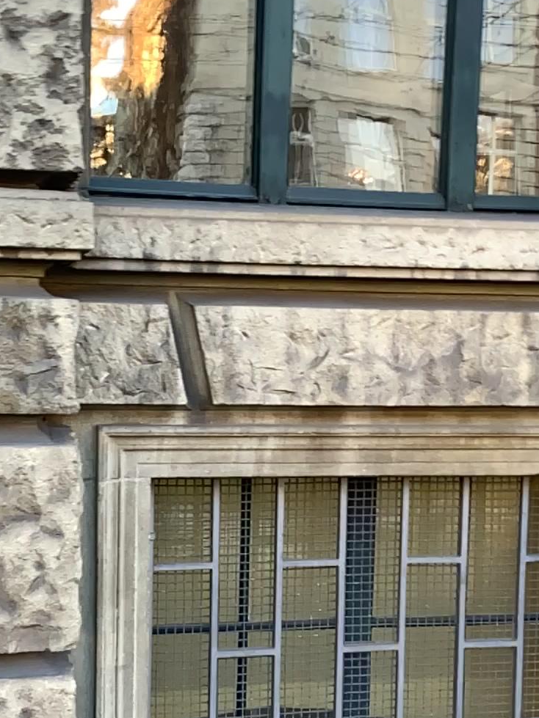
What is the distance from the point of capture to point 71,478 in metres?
2.58

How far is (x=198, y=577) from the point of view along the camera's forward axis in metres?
3.07

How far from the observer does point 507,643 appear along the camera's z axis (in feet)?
10.7

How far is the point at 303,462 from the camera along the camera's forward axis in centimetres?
300

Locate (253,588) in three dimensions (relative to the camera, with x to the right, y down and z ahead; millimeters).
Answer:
(-42, 614, 3104)

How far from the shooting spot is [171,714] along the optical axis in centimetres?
308

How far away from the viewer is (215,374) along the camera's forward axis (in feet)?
9.40

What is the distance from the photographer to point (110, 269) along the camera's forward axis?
2665 millimetres

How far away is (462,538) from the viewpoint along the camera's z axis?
322cm

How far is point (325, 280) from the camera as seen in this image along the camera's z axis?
9.51 feet
